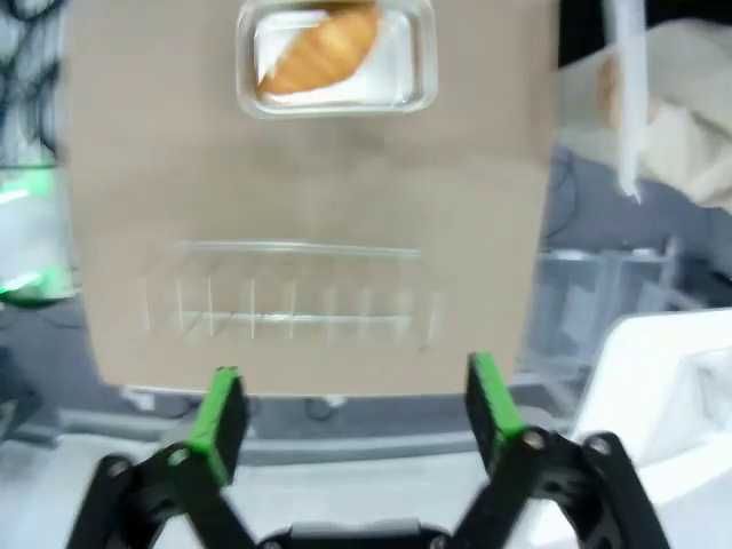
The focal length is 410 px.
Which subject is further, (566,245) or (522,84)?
(566,245)

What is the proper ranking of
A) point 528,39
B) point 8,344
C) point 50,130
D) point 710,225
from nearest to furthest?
point 528,39 → point 50,130 → point 8,344 → point 710,225

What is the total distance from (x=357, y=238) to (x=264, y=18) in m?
0.272

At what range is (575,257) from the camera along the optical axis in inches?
53.43

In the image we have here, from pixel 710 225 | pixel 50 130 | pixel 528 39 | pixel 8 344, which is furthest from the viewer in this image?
pixel 710 225

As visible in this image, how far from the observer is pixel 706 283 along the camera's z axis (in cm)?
158.1

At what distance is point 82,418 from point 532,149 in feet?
6.495

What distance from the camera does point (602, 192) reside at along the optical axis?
1.426m

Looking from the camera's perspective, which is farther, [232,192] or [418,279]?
[418,279]

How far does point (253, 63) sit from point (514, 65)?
0.978ft

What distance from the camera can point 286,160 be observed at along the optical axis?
1.434 feet

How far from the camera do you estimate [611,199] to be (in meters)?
1.440

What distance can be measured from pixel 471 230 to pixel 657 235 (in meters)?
1.561

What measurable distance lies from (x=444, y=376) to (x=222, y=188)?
1.238 ft

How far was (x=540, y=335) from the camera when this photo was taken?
5.268 ft

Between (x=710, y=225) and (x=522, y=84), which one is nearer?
(x=522, y=84)

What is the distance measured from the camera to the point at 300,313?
50.0cm

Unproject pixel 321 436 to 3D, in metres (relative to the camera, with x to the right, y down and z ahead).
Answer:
(-0.187, 0.648, 1.680)

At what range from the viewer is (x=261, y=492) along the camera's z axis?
1459 mm

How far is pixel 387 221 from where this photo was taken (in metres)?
0.475

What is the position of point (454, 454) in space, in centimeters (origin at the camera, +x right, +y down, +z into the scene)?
(39.4, 76.0, 171.7)

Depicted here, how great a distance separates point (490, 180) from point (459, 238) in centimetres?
8.0

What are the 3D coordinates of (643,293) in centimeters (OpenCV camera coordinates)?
(124.6, 4.4, 158.3)
